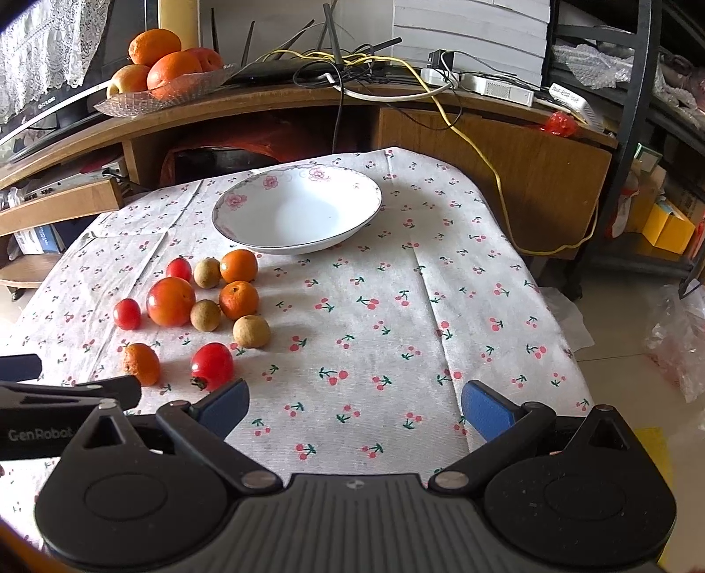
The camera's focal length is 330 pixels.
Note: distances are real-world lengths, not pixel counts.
how far away is the spot at pixel <235, 523> from the spot at pixel <424, 209>
A rough figure will do. Reply in plain English.
Answer: The spot at pixel <424, 209> and the spot at pixel <235, 523> sit about 37 cm from each other.
Need depth of the spot at pixel <319, 114> from the camera. A rough figure will do. Reply in plain English.
Answer: Looking through the camera, the spot at pixel <319, 114> is about 53 cm away.
If you measured from the camera, would the spot at pixel <492, 311> or the spot at pixel <529, 171> be closer? Reply in plain English.
Answer: Between the spot at pixel <492, 311> and the spot at pixel <529, 171>, the lens is nearest to the spot at pixel <492, 311>.
